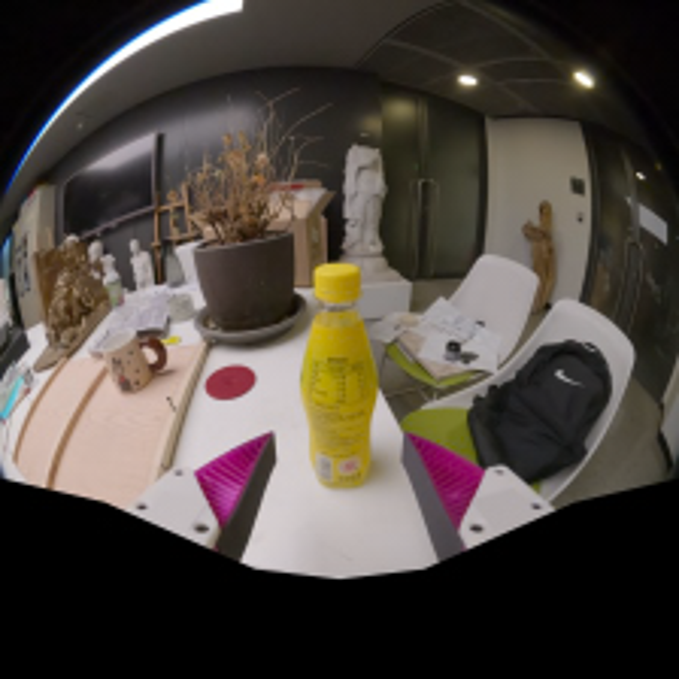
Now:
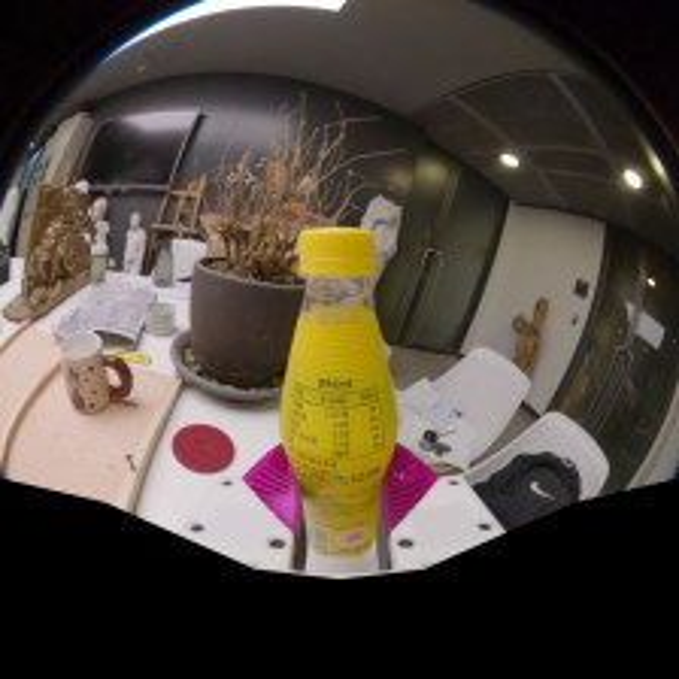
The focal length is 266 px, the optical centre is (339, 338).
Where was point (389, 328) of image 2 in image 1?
[406, 264]
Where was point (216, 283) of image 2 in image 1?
[212, 255]
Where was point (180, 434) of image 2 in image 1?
[210, 379]
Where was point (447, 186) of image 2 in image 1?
[418, 118]
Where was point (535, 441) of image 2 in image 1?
[554, 330]
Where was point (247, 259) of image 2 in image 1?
[232, 231]
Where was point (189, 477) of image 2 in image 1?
[221, 405]
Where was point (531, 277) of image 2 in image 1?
[528, 184]
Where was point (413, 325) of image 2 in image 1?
[429, 256]
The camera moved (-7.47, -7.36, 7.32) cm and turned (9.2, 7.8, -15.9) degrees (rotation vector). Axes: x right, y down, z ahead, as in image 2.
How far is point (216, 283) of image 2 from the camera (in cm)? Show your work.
In image 1: (212, 255)
Lens distortion: too large to triangulate
Depth ≈ 35.9 cm
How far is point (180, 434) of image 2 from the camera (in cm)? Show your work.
In image 1: (210, 379)
Lens distortion: too large to triangulate
Depth ≈ 30.4 cm
